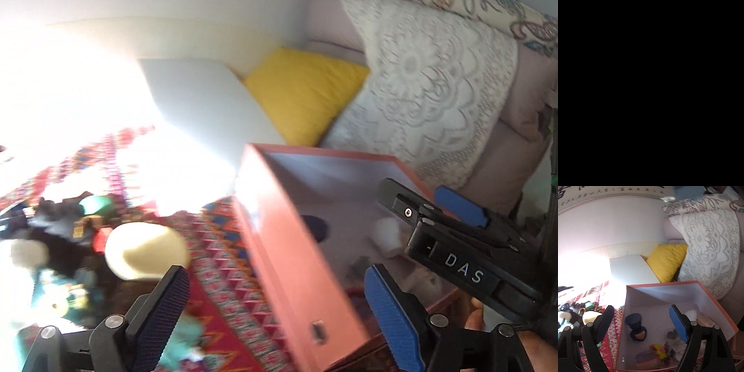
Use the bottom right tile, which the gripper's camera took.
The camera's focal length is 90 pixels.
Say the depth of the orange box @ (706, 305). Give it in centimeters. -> It's about 32.1 centimeters away.
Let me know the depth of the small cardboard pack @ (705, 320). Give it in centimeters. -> The small cardboard pack @ (705, 320) sits about 26.7 centimeters away.
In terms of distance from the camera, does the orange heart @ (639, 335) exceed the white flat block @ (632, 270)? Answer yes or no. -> No.
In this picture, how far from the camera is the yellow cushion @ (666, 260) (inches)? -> That's 25.3 inches.
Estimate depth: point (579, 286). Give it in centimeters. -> Somewhere near 62.1 centimeters.
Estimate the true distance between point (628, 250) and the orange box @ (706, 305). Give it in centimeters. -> Straight line: 79.2 centimeters.
